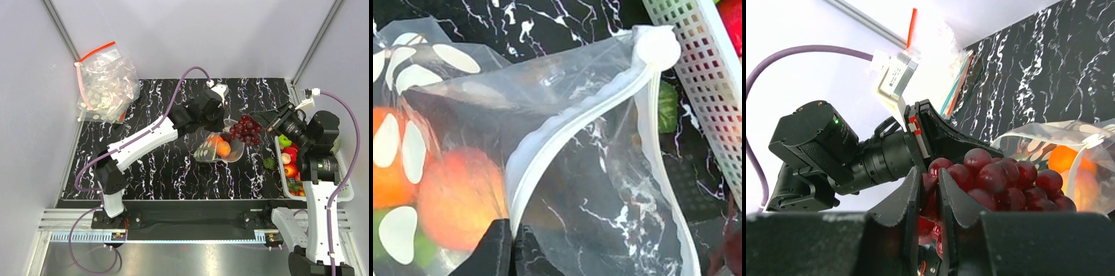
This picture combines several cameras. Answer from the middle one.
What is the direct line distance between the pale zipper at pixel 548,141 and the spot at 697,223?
381 millimeters
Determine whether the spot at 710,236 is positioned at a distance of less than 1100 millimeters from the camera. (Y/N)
Y
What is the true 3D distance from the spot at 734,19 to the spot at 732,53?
70 millimeters
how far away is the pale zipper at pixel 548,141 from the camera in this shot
134 millimeters
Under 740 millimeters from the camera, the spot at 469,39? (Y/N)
Y
